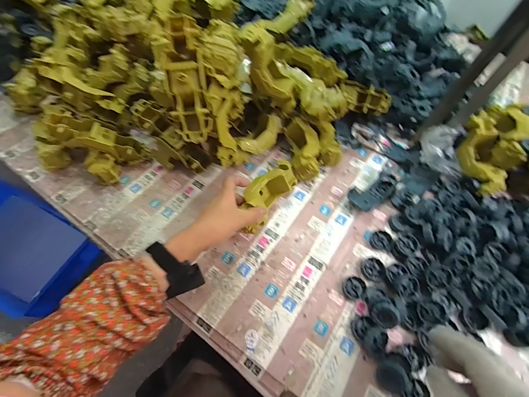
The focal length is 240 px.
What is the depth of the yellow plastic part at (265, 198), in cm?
46.0
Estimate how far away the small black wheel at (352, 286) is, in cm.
40.8
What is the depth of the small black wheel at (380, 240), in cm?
45.0
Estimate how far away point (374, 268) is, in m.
0.416
